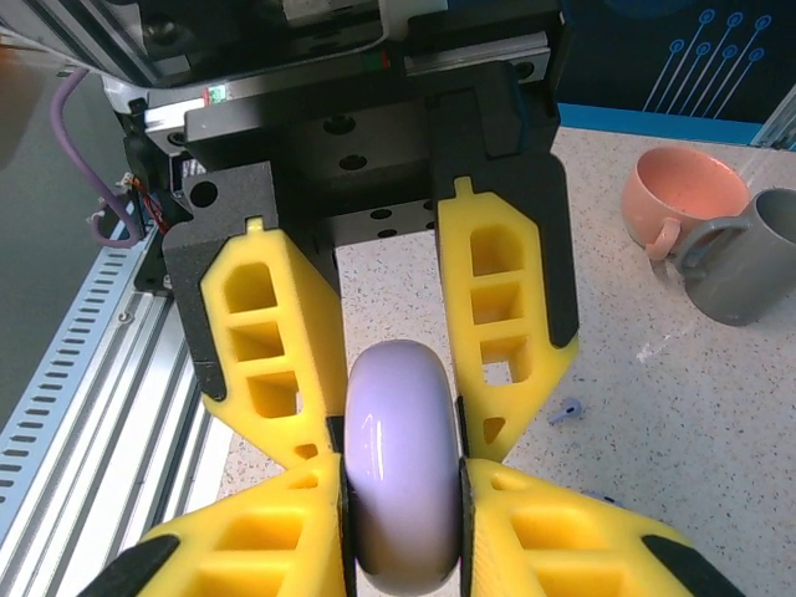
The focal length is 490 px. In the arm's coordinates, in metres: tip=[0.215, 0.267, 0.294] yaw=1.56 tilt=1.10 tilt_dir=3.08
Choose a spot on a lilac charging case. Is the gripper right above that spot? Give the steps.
Lilac charging case: pixel (401, 417)
Where the gripper would land: (407, 484)
Offset right in the image ≈ -0.003 m
Offset up in the image ≈ 0.007 m
Image right, in the arm's axes = (cos(yaw), sin(yaw)) = (cos(1.56), sin(1.56)) = (0.011, 1.000)
Image up, in the arm's axes = (-sin(yaw), cos(yaw)) = (-1.000, 0.011)
Move = offset right · image right + offset up · image up = -0.003 · (0.011, 1.000) + 0.007 · (-1.000, 0.011) = (-0.007, -0.003) m
Target = tip + move = (0.215, 0.267) + (-0.007, -0.003) = (0.208, 0.264) m
Length of the move = √((-0.007)² + (-0.003)²) = 0.008 m
Lined up (within 0.02 m)? 0.008 < 0.02, so yes
